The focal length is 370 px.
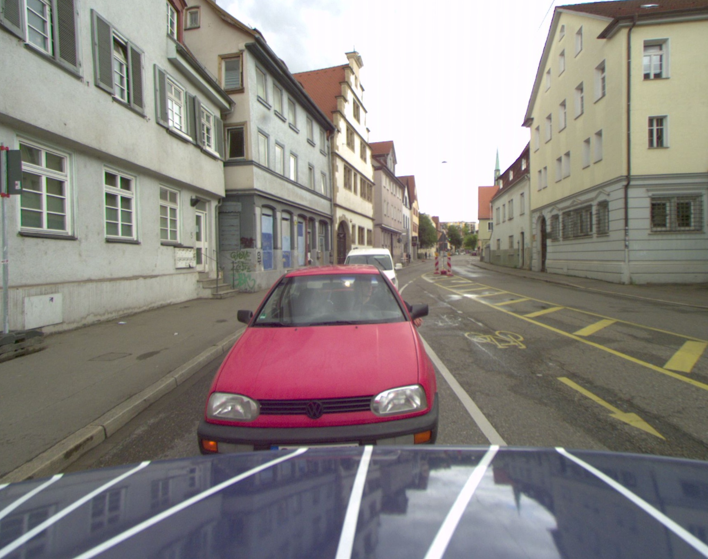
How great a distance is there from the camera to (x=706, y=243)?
14469mm

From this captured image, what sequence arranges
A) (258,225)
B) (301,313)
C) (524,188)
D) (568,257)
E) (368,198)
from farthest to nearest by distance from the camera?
1. (368,198)
2. (524,188)
3. (568,257)
4. (258,225)
5. (301,313)

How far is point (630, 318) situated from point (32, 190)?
42.4 ft

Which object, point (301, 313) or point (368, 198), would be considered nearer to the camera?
point (301, 313)

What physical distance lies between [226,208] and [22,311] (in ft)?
28.7

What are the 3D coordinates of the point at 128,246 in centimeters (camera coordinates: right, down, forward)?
(-538, -81, 914)

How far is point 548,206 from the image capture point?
23.2 meters

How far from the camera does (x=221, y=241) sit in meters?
14.7

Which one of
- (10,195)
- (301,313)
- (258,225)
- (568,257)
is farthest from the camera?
(568,257)

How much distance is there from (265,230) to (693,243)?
57.7ft

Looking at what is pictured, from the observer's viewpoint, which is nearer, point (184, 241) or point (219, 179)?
point (184, 241)

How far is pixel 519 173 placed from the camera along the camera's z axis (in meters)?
32.2

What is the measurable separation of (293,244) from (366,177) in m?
14.9

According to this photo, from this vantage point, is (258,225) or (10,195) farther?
(258,225)

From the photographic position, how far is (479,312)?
1002 centimetres

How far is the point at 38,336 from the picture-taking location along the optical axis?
660 centimetres

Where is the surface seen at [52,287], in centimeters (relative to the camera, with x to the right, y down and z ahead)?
(-544, 13, 700)

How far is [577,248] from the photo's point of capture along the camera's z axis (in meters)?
19.5

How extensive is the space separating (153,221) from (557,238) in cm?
2196

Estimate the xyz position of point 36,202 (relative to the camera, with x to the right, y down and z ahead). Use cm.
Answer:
(-558, -137, 676)

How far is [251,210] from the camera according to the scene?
14235mm

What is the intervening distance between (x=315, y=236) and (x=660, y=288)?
52.7 ft

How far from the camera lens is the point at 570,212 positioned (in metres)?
20.1
